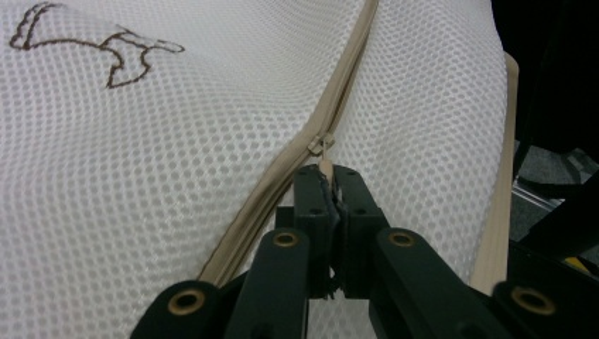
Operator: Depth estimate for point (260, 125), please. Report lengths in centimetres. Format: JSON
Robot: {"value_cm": 14.4}
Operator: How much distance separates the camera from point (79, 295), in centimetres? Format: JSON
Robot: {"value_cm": 9.4}
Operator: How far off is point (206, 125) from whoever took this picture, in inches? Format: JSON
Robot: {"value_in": 5.3}
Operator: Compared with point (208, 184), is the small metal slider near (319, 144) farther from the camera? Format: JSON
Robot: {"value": true}
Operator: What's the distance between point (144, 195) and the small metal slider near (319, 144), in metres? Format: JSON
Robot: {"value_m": 0.077}
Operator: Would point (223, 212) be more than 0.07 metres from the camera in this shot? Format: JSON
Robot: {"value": true}
